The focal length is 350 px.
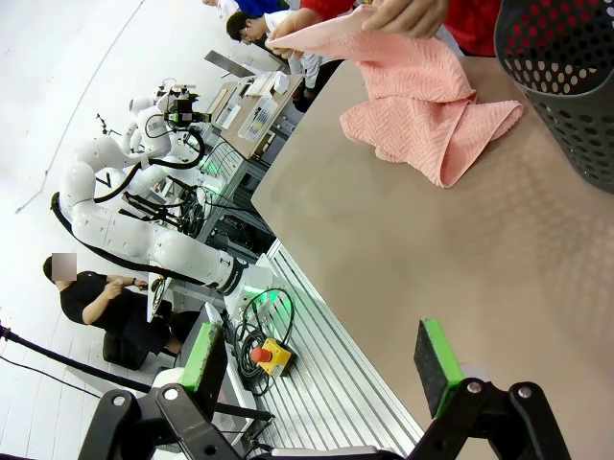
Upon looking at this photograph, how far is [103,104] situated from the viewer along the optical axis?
3.27 m

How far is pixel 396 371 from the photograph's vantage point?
0.47 meters

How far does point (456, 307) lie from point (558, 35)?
0.40 m

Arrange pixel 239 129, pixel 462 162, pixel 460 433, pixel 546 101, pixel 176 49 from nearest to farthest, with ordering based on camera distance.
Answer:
pixel 460 433, pixel 546 101, pixel 462 162, pixel 239 129, pixel 176 49

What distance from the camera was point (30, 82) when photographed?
2.78 m

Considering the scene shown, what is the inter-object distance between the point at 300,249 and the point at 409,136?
361 millimetres

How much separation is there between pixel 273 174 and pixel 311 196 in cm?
29.5

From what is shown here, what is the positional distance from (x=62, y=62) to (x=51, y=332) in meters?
2.90

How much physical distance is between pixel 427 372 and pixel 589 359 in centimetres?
29.9

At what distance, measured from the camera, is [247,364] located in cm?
100.8

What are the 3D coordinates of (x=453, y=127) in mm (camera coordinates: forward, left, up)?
(525, -241, 179)

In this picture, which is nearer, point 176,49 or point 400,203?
point 400,203

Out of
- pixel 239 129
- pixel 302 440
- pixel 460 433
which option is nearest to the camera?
pixel 460 433

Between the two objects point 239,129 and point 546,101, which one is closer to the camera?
point 546,101

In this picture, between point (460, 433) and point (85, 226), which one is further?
point (85, 226)

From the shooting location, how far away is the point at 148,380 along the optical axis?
3.02 metres

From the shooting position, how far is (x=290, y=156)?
1.09 m

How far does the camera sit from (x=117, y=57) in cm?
311.2

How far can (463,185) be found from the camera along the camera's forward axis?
0.52 metres

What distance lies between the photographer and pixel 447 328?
44.0cm

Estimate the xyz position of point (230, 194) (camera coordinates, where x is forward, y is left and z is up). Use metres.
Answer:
(2.141, 0.487, 0.261)

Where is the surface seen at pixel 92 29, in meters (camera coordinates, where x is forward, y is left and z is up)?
(2.851, 2.412, 2.312)

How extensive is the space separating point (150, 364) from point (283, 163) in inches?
119.09
